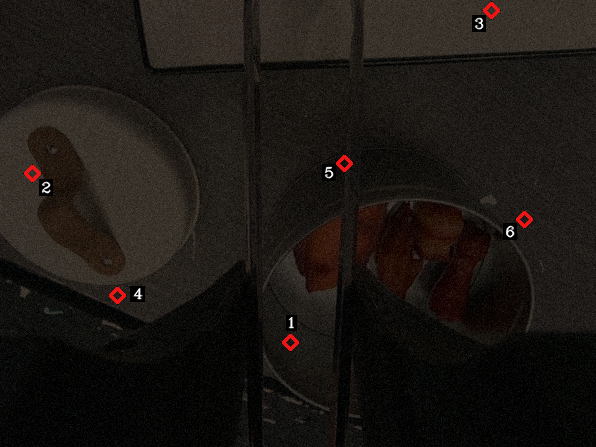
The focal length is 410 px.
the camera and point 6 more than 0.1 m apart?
yes
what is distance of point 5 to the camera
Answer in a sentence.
Along the camera's viewing axis, point 5 is 0.210 m out.
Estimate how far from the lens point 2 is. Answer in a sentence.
In this image, the depth of point 2 is roughly 0.198 m.
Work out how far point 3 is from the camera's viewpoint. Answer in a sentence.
From the viewpoint of this photo, point 3 is 0.174 m away.
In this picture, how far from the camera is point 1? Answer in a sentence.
The z-distance from the camera to point 1 is 0.250 m.
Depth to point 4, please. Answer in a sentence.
Point 4 is at a depth of 0.265 m.
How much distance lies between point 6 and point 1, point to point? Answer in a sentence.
From point 6 to point 1 it is 0.159 m.
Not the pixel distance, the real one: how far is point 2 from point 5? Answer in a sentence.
The distance of point 2 from point 5 is about 0.153 m.
